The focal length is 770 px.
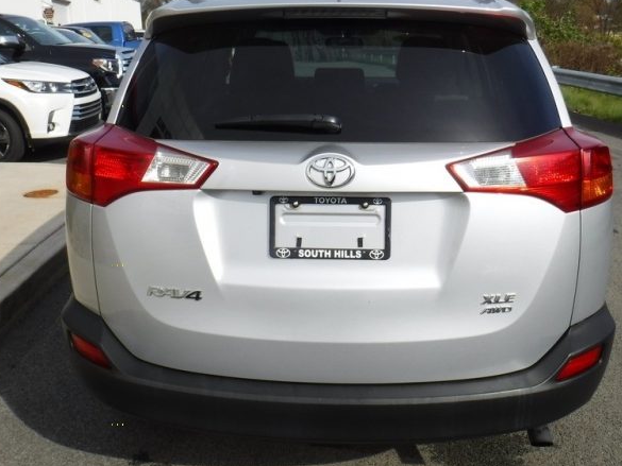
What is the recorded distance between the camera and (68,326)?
2776mm

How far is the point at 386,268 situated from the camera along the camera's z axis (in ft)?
7.84

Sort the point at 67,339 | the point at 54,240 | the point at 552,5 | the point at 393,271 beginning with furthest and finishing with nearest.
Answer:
the point at 552,5 > the point at 54,240 > the point at 67,339 > the point at 393,271

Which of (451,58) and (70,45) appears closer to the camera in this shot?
(451,58)

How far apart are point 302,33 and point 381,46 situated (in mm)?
277

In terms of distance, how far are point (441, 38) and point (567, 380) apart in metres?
1.24

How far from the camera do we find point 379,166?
2.34 m

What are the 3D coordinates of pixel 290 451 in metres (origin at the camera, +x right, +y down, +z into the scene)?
(-0.08, 0.89, 3.14)

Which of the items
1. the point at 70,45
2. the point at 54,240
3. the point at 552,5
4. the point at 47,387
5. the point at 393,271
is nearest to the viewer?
the point at 393,271

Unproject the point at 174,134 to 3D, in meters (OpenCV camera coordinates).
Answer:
(-0.44, -0.32, 2.51)

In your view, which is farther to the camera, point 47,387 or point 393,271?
point 47,387

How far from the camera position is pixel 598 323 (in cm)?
263

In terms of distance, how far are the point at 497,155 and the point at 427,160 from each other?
0.23m

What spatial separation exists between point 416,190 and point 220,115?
697 mm

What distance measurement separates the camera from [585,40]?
69.9 ft

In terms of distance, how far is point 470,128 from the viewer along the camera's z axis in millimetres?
2455

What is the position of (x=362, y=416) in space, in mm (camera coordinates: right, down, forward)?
(161, 579, 2431)

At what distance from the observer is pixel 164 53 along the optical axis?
272cm

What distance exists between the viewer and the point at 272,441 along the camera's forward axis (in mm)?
2513

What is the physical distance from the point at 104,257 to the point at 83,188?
9.9 inches

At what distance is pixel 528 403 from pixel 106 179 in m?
1.56

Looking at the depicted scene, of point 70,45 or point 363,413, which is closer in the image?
point 363,413

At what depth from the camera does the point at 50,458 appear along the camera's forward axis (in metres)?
3.11
